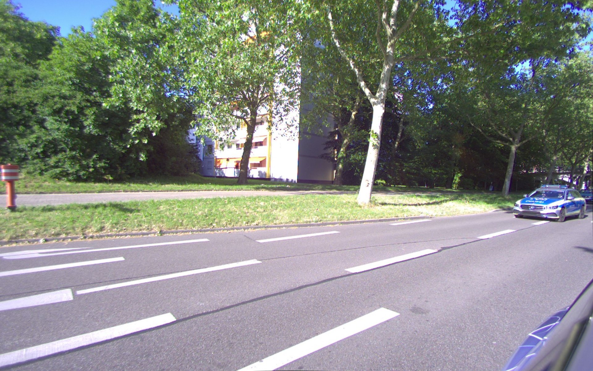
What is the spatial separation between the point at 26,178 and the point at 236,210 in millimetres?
10428

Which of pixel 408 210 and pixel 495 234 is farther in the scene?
pixel 408 210

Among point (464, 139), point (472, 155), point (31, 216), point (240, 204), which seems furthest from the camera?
point (472, 155)

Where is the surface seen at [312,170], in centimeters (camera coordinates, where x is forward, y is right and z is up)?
(3908, 253, 143)

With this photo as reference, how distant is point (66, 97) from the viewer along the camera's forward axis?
15.3 meters

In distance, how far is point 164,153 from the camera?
20.0 meters

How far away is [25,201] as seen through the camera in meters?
10.3

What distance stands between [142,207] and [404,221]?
950 centimetres

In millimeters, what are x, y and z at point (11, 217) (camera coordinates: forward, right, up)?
(7825, -7178, -861)

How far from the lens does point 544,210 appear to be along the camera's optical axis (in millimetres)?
13983

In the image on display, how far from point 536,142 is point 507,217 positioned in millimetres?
38366

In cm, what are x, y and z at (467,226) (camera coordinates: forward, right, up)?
(1112, 634, -154)

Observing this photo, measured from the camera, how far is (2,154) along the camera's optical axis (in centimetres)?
1458

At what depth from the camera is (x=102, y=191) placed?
13.9 m

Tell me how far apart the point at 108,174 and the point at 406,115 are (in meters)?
24.2

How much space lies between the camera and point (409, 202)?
1723cm

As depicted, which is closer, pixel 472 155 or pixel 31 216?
pixel 31 216

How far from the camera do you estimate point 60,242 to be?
6.79 m

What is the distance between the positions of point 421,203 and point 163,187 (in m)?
14.2

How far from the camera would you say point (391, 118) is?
3227 centimetres

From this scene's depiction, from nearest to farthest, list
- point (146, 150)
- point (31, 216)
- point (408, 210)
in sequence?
1. point (31, 216)
2. point (408, 210)
3. point (146, 150)

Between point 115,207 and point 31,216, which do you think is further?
point 115,207

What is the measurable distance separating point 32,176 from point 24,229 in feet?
30.0
